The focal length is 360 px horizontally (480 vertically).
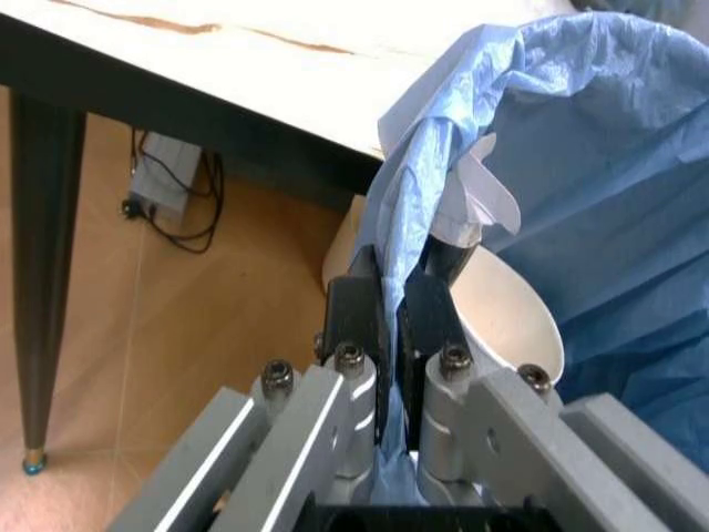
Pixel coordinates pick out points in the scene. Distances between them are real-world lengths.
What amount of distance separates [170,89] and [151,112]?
2.0 centimetres

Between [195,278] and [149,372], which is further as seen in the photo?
[195,278]

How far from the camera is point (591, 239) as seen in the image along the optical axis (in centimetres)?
21.3

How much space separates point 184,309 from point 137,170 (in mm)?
311

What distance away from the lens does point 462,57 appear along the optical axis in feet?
0.425

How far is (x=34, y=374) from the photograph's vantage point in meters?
0.461

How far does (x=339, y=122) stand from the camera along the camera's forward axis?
253 mm

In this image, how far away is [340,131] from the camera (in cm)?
25.3

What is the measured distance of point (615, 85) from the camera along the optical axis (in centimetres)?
15.6

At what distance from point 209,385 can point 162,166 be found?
1.548ft

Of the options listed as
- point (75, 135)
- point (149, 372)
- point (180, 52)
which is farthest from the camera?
point (149, 372)

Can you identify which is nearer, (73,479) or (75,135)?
(75,135)

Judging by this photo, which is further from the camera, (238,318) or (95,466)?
(238,318)

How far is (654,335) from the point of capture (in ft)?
0.658

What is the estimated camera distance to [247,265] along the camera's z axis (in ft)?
3.463

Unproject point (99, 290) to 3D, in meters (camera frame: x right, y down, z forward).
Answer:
(-0.592, 0.042, 0.834)

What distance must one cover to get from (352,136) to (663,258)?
0.191m

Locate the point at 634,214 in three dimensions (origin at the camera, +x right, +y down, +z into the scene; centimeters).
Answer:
(15.5, -2.2, 19.5)

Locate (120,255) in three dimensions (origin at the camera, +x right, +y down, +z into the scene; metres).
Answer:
(-0.576, -0.022, 0.886)

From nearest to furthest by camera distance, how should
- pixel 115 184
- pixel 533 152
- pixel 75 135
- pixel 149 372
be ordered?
1. pixel 533 152
2. pixel 75 135
3. pixel 149 372
4. pixel 115 184

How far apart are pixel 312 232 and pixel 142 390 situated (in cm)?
62.2

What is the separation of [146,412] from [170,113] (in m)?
0.732

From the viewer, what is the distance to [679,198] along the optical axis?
181 mm
